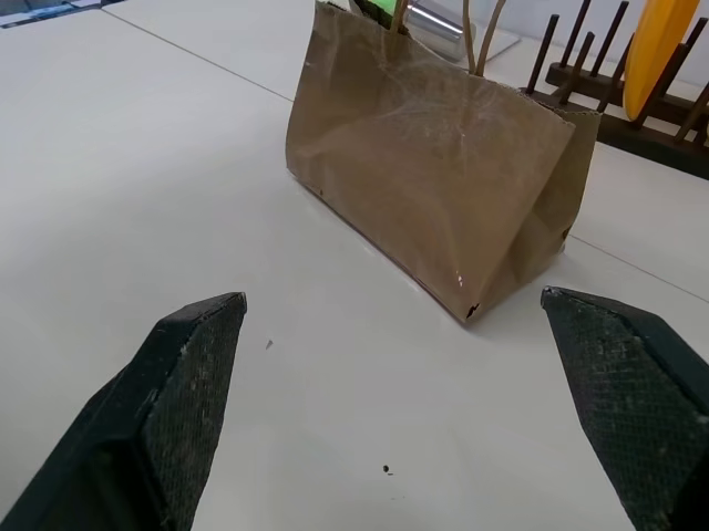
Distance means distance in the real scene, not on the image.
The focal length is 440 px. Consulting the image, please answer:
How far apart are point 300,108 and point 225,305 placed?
27.2 cm

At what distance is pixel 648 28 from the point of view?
0.373m

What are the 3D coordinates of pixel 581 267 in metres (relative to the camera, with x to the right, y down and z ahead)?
(0.164, 0.001, 0.309)

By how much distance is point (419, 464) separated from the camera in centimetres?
20.0

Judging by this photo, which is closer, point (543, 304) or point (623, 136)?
point (543, 304)

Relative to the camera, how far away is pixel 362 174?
29.9cm

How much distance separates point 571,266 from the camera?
30.9 cm

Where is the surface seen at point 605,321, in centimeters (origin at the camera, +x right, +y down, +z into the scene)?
(4.6, 1.0, 7.9)

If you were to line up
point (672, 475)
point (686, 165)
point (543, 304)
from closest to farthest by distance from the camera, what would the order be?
1. point (672, 475)
2. point (543, 304)
3. point (686, 165)

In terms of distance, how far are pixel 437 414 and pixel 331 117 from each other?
0.211 metres

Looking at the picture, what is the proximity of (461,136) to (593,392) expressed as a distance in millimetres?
188

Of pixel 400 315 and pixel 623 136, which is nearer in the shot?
pixel 400 315

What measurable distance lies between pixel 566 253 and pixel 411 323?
0.138 meters

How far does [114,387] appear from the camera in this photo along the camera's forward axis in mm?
63

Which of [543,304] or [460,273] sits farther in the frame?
[460,273]

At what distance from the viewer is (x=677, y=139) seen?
41.1 centimetres

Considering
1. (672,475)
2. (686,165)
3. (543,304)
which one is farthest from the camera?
(686,165)

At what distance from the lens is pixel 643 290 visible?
0.297 m

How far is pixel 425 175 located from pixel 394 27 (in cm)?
9.2

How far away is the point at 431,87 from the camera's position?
0.253 m

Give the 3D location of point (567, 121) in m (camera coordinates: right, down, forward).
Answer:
(0.105, -0.070, 0.210)

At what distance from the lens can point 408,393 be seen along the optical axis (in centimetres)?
23.1
